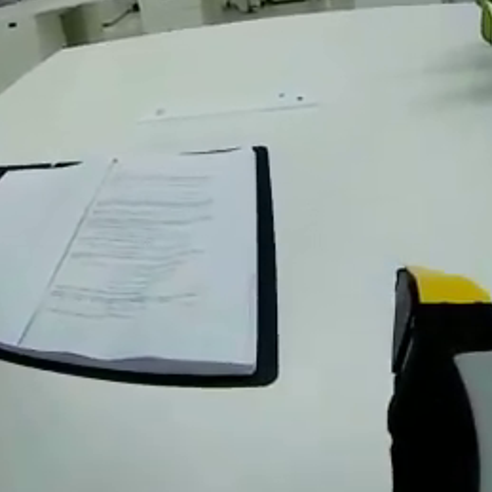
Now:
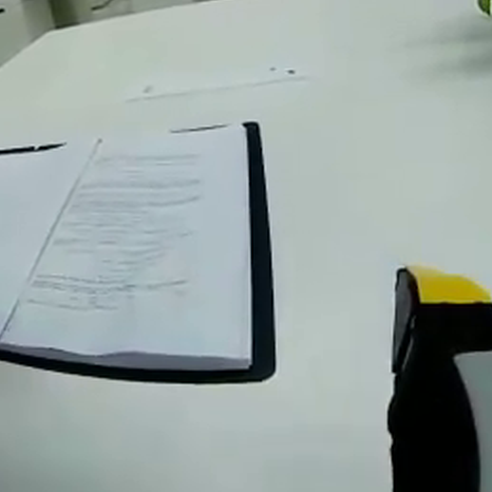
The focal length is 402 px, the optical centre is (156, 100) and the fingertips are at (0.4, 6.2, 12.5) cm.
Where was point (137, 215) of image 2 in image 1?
[151, 232]
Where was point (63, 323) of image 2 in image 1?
[80, 331]
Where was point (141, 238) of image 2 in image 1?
[154, 253]
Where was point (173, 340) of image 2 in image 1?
[183, 347]
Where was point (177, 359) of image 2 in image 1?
[186, 364]
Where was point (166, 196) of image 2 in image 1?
[178, 215]
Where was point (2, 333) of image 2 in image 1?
[22, 338]
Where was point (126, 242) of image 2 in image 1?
[140, 256]
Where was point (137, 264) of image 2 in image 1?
[150, 278]
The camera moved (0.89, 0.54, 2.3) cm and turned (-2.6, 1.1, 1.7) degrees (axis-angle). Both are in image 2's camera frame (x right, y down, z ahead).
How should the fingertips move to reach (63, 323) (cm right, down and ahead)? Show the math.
Same point in image 1: (80, 331)
Lens distortion: too large to triangulate
Depth by eye ≈ 26.0 cm
Right of the camera ≈ -6.9 cm
Down from the camera ≈ 16.6 cm
Offset = (right, down, depth) - fingertips = (-6.9, 16.6, 26.0) - (0.4, 6.2, 12.5) = (-7.3, 10.4, 13.5) cm
Between the fingers? no
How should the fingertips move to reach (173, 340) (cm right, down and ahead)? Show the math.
Same point in image 1: (183, 347)
Lens distortion: too large to triangulate
Depth by eye ≈ 23.0 cm
Right of the camera ≈ 1.1 cm
Down from the camera ≈ 15.7 cm
Offset = (right, down, depth) - fingertips = (1.1, 15.7, 23.0) - (0.4, 6.2, 12.5) = (0.7, 9.5, 10.5) cm
Between the fingers? no
